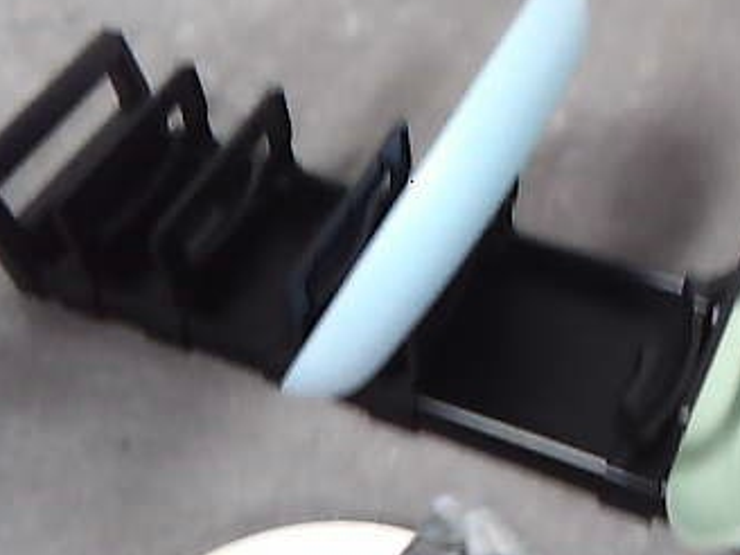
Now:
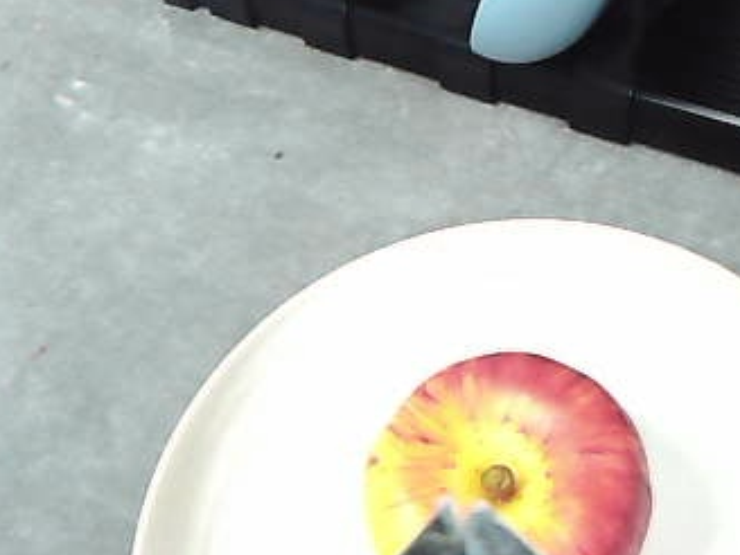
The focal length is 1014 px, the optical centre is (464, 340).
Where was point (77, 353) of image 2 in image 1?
out of view
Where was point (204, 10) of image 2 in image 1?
[56, 301]
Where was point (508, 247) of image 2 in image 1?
[318, 545]
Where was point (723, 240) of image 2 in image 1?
hidden
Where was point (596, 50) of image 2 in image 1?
[386, 370]
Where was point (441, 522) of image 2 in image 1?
on the gripper
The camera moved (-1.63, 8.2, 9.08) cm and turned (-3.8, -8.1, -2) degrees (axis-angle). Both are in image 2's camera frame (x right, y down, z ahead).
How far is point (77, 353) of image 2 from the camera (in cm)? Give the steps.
In image 1: out of view, so can't triangulate
Depth by eye ~ 34.8 cm
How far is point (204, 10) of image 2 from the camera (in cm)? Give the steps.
In image 1: (56, 301)
Lens distortion: small
Corrected for the turn = (56, 301) rotated by (3.8, 8.1, 2) degrees = (216, 225)
Disparity in y = 225 - 10 = 215 px
Pixels from centre = 225 - 340 = -115 px
Depth = (focal length * move down - pixels from centre * move ahead) / disparity = (1014 * 8.2 - (-115) * 9.08) / 215 = (8314.8 - (-1044.2)) / 215 = 9359 / 215 = 43.5 cm
